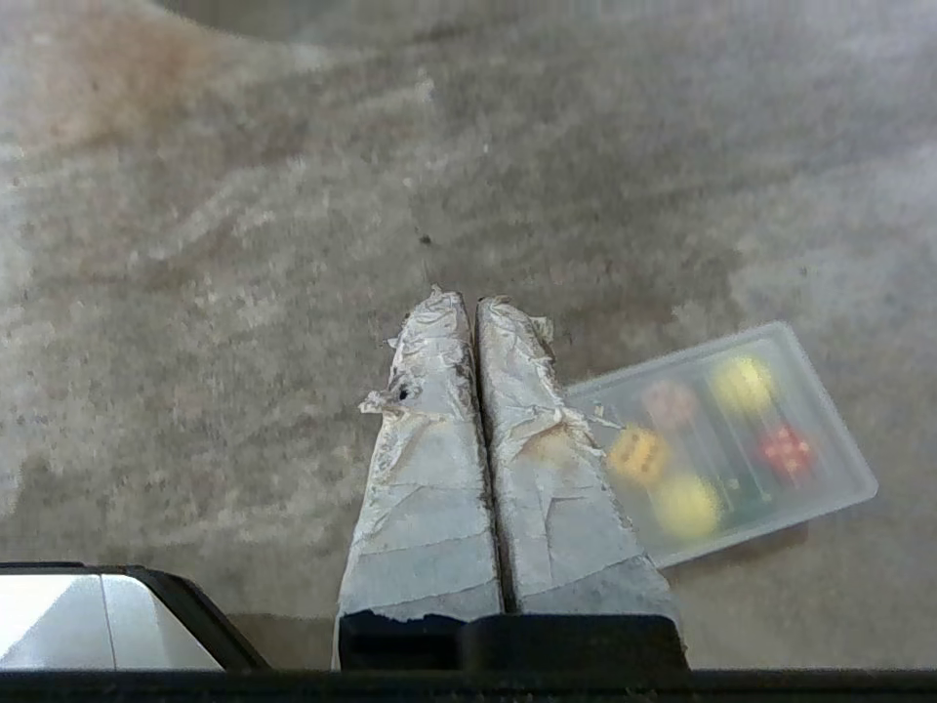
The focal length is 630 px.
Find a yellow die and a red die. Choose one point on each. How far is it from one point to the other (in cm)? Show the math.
Yellow die: pixel (636, 452), depth ≈ 62.9 cm
Red die: pixel (785, 447), depth ≈ 62.0 cm
Difference in the image plane ≈ 14.5 cm
Depth difference = 62.9 - 62.0 = 0.9 cm
Total distance = sqrt(difference in the image plane^2 + depth difference^2) = sqrt(14.5^2 + 0.9^2) = 14.5 cm
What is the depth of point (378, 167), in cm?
82.2
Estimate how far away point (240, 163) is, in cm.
84.0
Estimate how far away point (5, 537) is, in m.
0.698
